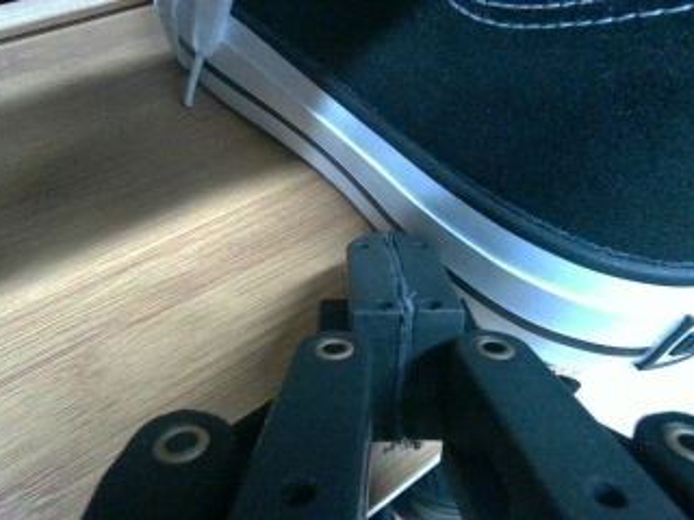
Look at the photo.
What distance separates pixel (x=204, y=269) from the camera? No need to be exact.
12 centimetres.
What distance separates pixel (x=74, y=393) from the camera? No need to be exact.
10 centimetres.
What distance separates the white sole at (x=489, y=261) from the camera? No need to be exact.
10 centimetres.
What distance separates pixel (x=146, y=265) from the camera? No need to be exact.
12 centimetres.
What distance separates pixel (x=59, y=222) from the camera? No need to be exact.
13 centimetres.
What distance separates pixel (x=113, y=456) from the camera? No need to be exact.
9 centimetres.
